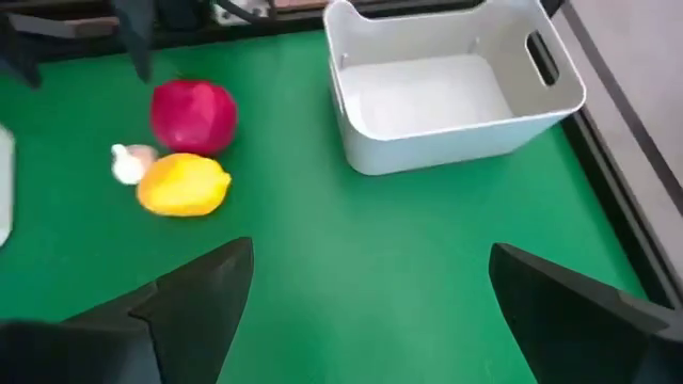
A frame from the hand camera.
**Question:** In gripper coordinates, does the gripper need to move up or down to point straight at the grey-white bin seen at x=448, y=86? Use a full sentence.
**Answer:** In the gripper frame, pointing straight at the grey-white bin seen at x=448, y=86 requires the gripper to move up.

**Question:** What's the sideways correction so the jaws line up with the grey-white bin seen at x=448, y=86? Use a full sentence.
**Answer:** In the left-right direction, the grey-white bin seen at x=448, y=86 is displaced from the claw by 4.0 inches right.

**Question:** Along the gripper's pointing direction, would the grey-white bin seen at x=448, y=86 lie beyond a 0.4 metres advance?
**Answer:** No

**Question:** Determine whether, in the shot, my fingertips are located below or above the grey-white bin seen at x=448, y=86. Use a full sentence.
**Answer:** In the shot, the fingertips are below the grey-white bin seen at x=448, y=86.

